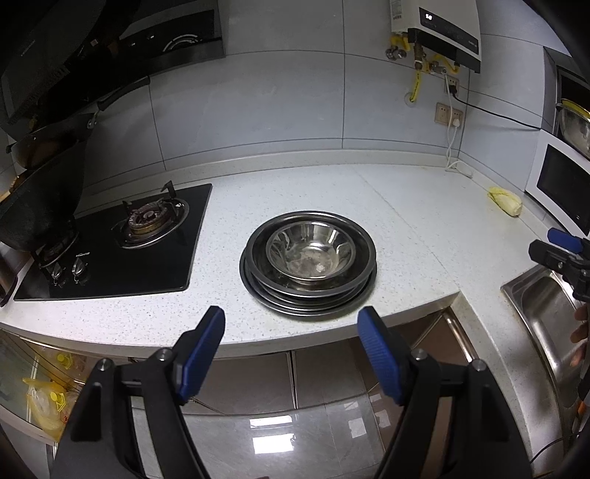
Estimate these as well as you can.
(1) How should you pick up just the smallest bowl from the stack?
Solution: Grip its rim gently and lift it straight up so the bowls beneath it stay in place.
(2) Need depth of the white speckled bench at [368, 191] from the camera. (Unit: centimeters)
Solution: 55.6 centimeters.
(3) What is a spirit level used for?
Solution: It is used to check whether a surface is perfectly horizontal or vertical.
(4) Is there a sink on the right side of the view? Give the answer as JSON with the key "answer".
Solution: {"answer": "yes"}
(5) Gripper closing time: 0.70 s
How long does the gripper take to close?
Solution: 0.70 s
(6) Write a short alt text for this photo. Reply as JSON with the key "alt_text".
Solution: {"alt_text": "Nested metal bowls on a white speckled kitchen counter beside a black gas stove, with two gripper fingers in the foreground"}
